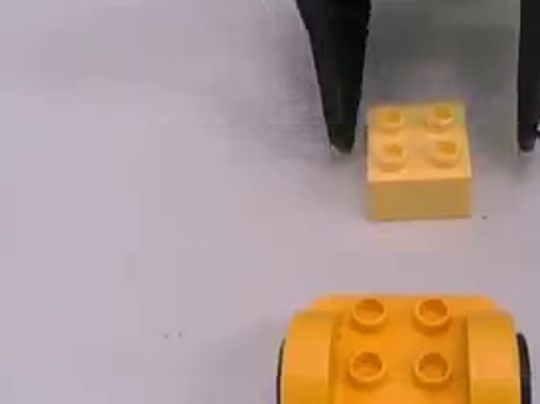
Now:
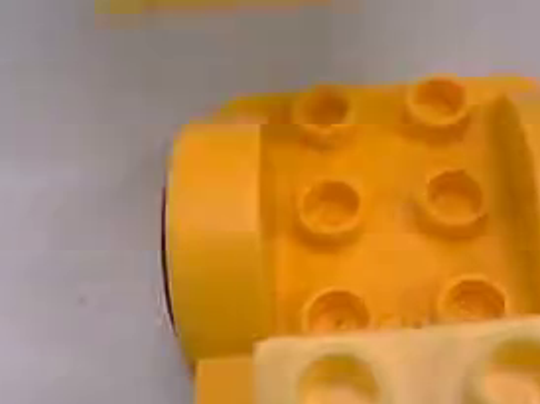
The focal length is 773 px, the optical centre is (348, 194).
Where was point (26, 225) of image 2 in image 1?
[221, 357]
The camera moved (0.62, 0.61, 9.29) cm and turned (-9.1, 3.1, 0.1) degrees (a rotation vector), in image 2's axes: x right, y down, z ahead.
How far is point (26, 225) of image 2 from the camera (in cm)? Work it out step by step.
Match in image 1: (221, 357)
Lens distortion: small
Corrected for the turn = (221, 357) rotated by (9.1, -3.1, -0.1) degrees = (181, 233)
Parallax in x = 181 - 26 = 155 px
Pixels from centre = 181 - 348 = -167 px
Depth = (focal length * move right - pixels from centre * move ahead) / parallax = (773 * 0.62 - (-167) * 9.29) / 155 = (479.26 - (-1551.43)) / 155 = 2030.69 / 155 = 13.1 cm
